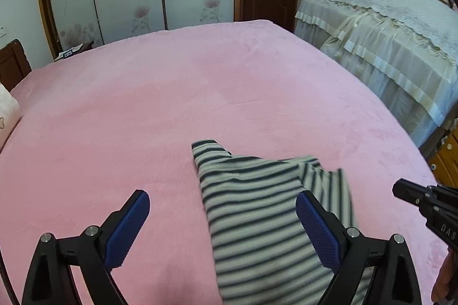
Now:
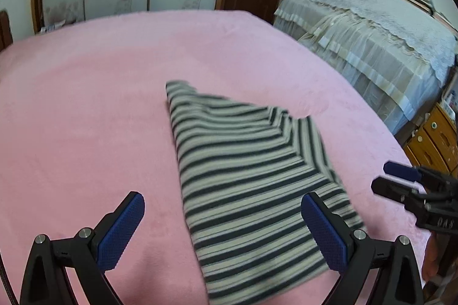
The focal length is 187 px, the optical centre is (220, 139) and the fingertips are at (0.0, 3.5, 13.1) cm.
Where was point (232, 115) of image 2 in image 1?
[263, 177]
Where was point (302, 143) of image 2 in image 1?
[331, 206]
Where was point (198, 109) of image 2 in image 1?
[228, 178]
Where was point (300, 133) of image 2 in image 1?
[330, 193]
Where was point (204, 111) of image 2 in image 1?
[234, 180]
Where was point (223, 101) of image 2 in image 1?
[253, 162]
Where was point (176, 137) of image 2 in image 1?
[207, 210]
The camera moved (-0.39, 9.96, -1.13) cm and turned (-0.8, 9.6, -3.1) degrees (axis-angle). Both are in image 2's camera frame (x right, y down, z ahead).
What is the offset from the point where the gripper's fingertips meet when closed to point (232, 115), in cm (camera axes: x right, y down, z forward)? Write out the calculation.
Same point in image 1: (263, 177)
Lens distortion: small
Corrected for the turn = (263, 177) rotated by (0.8, -9.6, 3.1) degrees = (229, 175)
Parallax in y = 175 - 115 = 60 px
Pixels from centre = 175 - 139 = 36 px
Depth = (focal length · move down - pixels from centre · move ahead) / parallax = (187 · 9.96 - 36 · (-1.13)) / 60 = (1862.52 - (-40.68)) / 60 = 1903.2 / 60 = 31.7 cm
Right of the camera = (x - centre x) · depth / focal length = (232 - 220) · 31.7 / 187 = 2.0 cm
Down from the camera = (y - centre y) · depth / focal length = (115 - 139) · 31.7 / 187 = -4.1 cm
Offset = (right, down, depth) - fingertips = (2.0, -4.1, 31.7) - (0.0, 3.5, 13.1) = (2.0, -7.6, 18.6) cm
Between the fingers? no
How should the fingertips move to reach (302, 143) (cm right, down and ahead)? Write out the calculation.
Same point in image 1: (331, 206)
Lens distortion: too large to triangulate
Depth by eye ≈ 27.7 cm
Right of the camera ≈ 13.0 cm
Down from the camera ≈ 0.6 cm
Offset = (right, down, depth) - fingertips = (13.0, 0.6, 27.7) - (0.0, 3.5, 13.1) = (13.0, -2.9, 14.6) cm
Between the fingers? no
